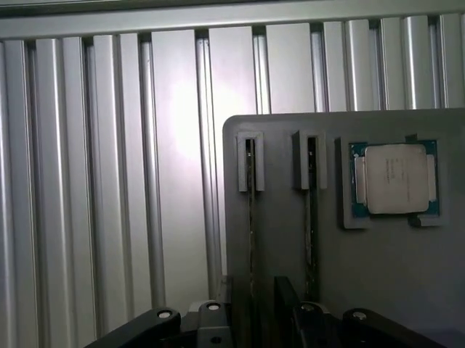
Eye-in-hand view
Would a gripper moving from the ram to the square silver-capped processor need to go leftward in the frame?
(a) yes
(b) no
Answer:
b
Which direction should the square silver-capped processor be nudged, left or right, to bring it sideways toward the ram in the picture?
(a) right
(b) left
Answer:
b
